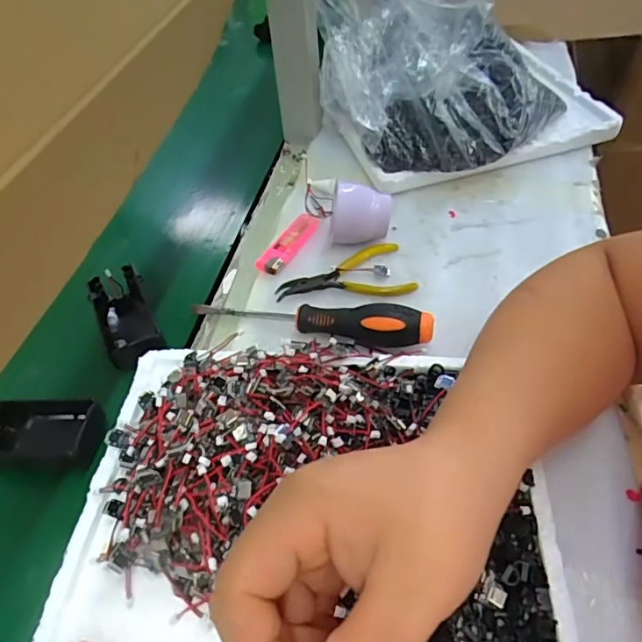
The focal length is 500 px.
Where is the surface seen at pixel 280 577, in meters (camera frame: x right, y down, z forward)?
(-0.013, 0.082, 0.160)

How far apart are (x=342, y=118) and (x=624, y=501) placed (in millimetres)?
445

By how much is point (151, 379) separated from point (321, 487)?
0.767ft

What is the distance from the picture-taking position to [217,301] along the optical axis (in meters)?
0.438

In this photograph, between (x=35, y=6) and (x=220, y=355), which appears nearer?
(x=220, y=355)

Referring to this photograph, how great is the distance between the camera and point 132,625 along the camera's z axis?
10.42 inches

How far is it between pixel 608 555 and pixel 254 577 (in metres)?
0.232

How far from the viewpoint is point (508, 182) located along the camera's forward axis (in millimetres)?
511

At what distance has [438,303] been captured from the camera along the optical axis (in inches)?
16.32

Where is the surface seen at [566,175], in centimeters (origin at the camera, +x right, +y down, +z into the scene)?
(25.6, -15.2, 52.1)

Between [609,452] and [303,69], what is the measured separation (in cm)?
46.1

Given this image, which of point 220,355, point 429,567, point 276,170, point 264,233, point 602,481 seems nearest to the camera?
point 429,567

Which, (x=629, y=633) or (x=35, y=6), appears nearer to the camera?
(x=629, y=633)

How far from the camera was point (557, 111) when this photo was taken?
1.772 feet

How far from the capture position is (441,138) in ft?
1.530

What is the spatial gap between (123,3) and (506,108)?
0.398m

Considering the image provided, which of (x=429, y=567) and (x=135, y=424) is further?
(x=135, y=424)

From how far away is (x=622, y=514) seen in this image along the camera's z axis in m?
0.301

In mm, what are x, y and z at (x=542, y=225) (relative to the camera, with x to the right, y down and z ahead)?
(208, -90, 469)

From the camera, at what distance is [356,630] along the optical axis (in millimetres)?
150

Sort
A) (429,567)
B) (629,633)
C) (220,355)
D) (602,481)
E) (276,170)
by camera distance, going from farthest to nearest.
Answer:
(276,170) → (220,355) → (602,481) → (629,633) → (429,567)

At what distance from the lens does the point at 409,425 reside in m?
0.317

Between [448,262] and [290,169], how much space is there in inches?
8.50
